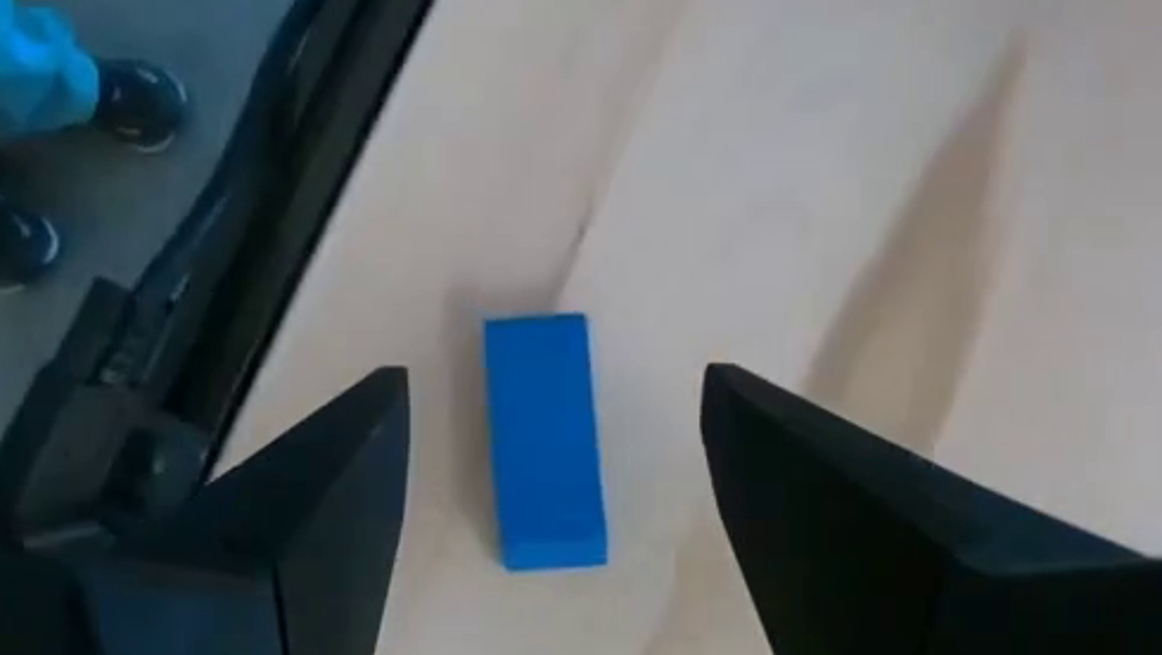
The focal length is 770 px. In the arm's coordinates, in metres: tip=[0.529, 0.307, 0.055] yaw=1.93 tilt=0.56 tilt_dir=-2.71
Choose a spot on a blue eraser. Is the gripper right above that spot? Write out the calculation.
Blue eraser: at (546, 440)
Spot straight below the gripper: (558, 401)
Gap right in the picture ≈ -0.002 m
Gap up in the picture ≈ -0.007 m
Picture right, in the arm's axes = (cos(yaw), sin(yaw)) = (cos(1.93), sin(1.93)) = (-0.352, 0.936)
Picture up, in the arm's axes = (-sin(yaw), cos(yaw)) = (-0.936, -0.352)
Move = gap right × picture right + gap up × picture up = -0.002 × (-0.352, 0.936) + (-0.007) × (-0.936, -0.352) = (0.007, 0.001) m
Target = tip + move = (0.529, 0.307) + (0.007, 0.001) = (0.536, 0.308) m
Distance to move = √(0.007² + 0.001²) = 0.007 m
Lined up (within 0.02 m)? 0.007 < 0.02, so yes
